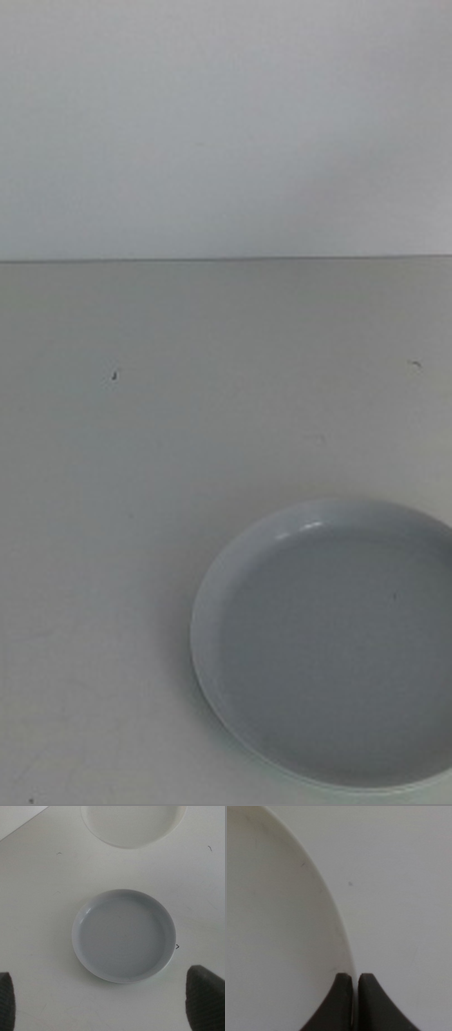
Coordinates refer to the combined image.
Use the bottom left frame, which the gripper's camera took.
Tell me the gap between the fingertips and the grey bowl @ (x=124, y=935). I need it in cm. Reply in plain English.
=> Measured at the fingertips, my distance to the grey bowl @ (x=124, y=935) is 40.7 cm.
